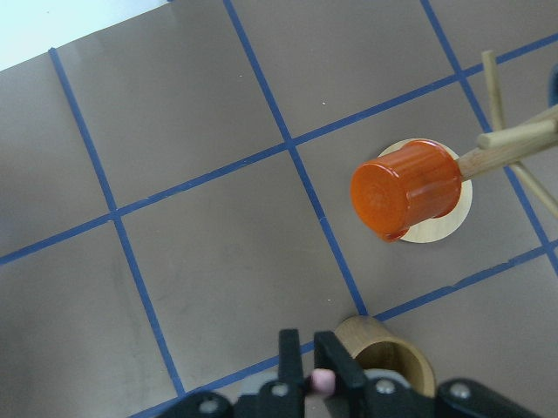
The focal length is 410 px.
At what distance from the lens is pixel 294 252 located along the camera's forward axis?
0.50 metres

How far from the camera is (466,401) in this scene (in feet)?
0.34

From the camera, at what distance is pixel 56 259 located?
0.51 metres

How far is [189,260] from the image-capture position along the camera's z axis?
501 mm

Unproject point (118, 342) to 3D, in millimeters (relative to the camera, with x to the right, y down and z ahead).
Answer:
(-197, 162, 492)

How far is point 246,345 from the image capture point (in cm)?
48.8

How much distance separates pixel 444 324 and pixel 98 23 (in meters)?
0.60

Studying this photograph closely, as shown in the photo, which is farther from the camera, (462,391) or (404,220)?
(404,220)

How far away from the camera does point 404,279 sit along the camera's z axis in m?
0.49

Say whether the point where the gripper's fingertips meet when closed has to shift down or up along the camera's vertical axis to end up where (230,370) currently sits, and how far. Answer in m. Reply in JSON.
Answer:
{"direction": "down", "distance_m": 0.136}

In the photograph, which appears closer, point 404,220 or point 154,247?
point 404,220

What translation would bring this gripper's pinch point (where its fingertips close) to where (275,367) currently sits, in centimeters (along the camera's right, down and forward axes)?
(-1.9, 13.2, 32.4)

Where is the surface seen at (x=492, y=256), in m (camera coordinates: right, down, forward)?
(0.257, 0.058, 0.493)

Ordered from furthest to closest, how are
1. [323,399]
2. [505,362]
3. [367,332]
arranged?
[505,362] > [367,332] > [323,399]

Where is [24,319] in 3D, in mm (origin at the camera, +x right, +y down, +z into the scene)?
(-316, 136, 498)

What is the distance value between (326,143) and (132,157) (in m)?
0.25

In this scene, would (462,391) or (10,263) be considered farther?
(10,263)

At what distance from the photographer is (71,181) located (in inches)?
20.29

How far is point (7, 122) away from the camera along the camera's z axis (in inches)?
20.71

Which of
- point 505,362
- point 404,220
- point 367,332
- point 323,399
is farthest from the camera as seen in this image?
point 505,362

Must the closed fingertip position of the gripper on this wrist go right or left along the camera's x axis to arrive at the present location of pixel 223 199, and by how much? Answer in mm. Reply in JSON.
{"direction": "left", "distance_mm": 83}

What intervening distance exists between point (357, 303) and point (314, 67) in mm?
304

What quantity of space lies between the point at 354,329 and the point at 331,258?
96 millimetres

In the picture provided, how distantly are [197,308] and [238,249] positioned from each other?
87 mm

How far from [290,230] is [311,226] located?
0.086ft

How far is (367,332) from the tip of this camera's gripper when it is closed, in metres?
0.26

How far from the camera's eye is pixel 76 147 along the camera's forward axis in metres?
0.52
